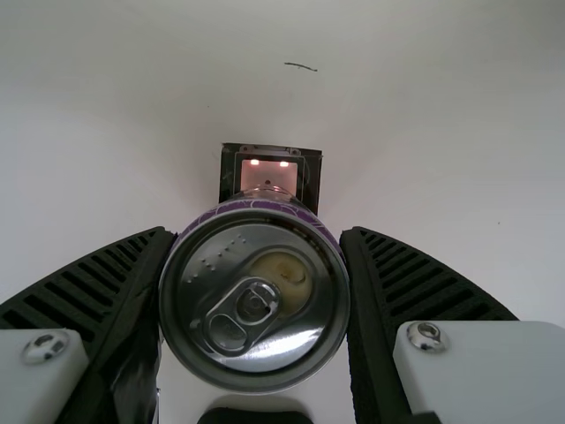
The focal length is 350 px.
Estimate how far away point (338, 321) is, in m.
0.102
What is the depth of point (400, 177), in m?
0.249
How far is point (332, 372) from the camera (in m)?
0.263
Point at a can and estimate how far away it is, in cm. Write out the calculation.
Position in the image: (253, 286)
Edges: (169, 345), (339, 247)
Span in pixels = sqrt((339 - 169)^2 + (345 - 247)^2) = 196 px
Physical span: about 5.7 cm
Distance = focal length * physical span / span in pixels = 350 * 5.7 / 196 = 10.2 cm
